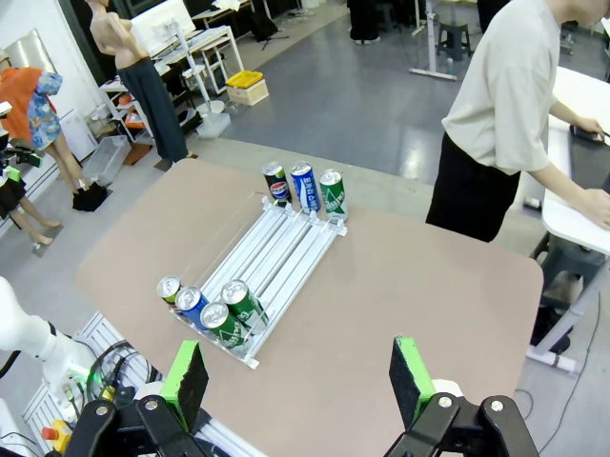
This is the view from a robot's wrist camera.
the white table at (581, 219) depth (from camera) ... 0.680 meters
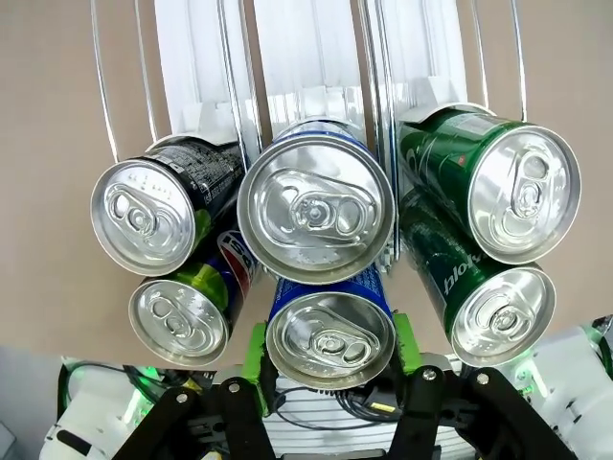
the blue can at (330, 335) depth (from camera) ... 0.121 meters
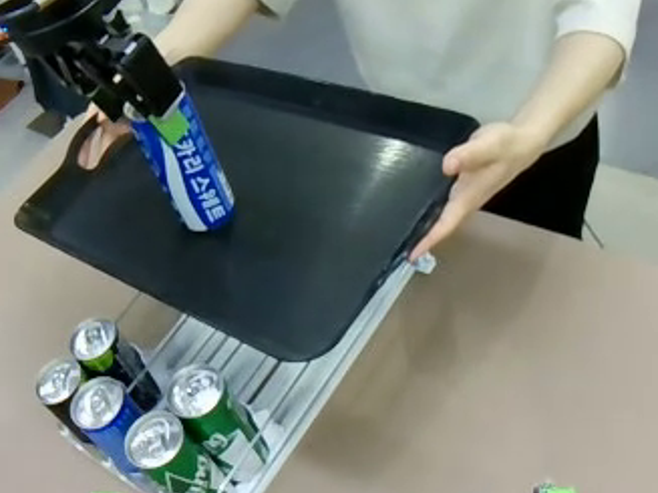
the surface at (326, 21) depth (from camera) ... 2.976 meters
